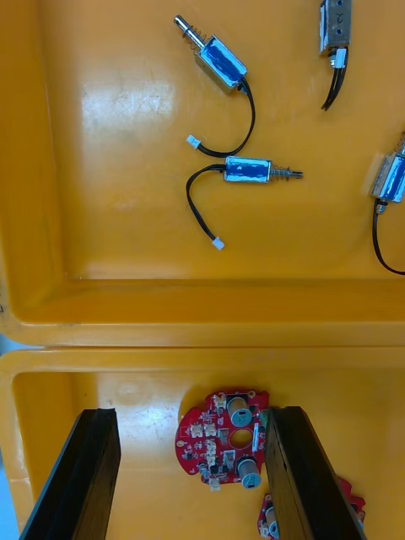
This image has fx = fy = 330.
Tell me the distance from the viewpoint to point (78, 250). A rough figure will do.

241 mm

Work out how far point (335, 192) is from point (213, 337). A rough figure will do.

132 mm

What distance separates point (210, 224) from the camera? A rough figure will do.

236 mm

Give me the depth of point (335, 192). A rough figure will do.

229 mm

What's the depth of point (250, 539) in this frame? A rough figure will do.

305 mm

